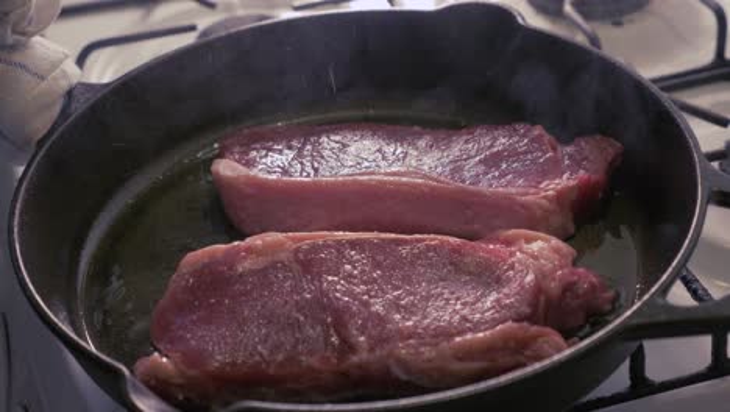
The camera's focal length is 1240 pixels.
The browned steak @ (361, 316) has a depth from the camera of 52.2 cm.
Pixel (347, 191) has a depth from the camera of 59.8 cm.
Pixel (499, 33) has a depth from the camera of 67.8 cm.
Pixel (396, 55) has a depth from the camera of 70.9 cm.
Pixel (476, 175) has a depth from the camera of 61.4 cm.
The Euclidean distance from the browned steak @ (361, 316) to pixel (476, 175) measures 12.4 cm.
